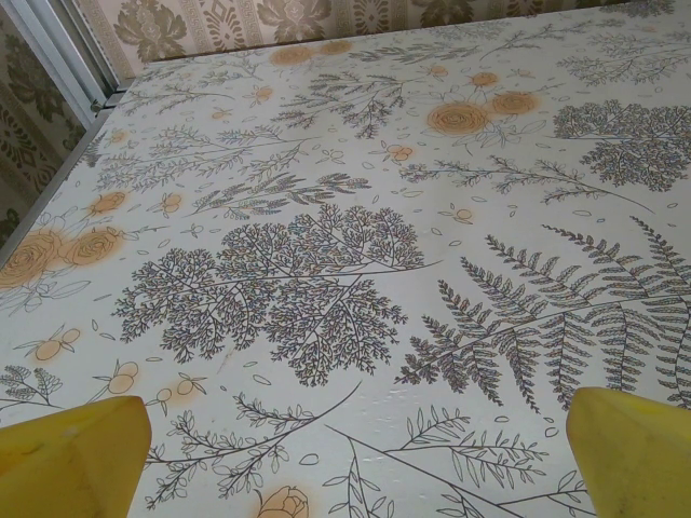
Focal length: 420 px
From this vantage point, how far off is the surface at [284, 23]?
a. 402 mm
b. 88 mm
c. 188 mm
Answer:
a. 402 mm
Depth ordering question: the surface at [425, 177] in front of the surface at [106, 147] relative to the camera?
a. No
b. Yes
Answer:
b. Yes
How far into the scene is the surface at [635, 150], counting from the camera?
a. 450 mm
b. 843 mm
c. 128 mm
d. 241 mm
Answer:
d. 241 mm
I need to know: is the surface at [133, 70] over 860 mm from the camera?
a. No
b. Yes
Answer:
a. No
